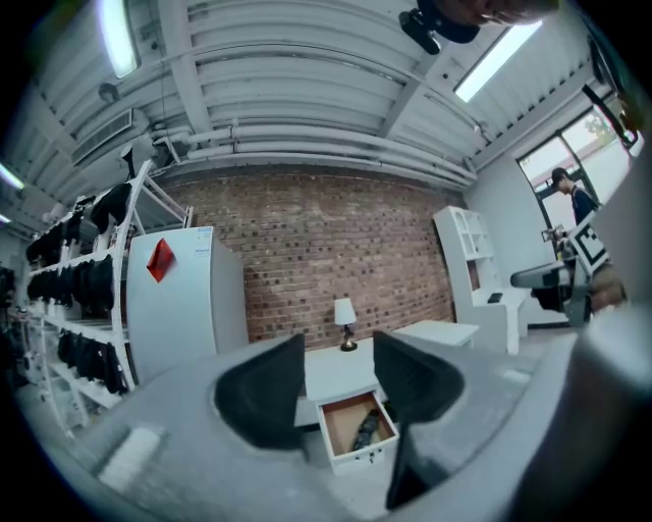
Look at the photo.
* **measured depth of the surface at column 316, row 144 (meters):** 1.23
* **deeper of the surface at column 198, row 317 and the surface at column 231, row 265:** surface at column 231, row 265
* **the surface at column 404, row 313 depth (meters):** 1.34
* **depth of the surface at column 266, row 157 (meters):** 1.32
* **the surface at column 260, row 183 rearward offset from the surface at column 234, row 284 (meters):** 0.47
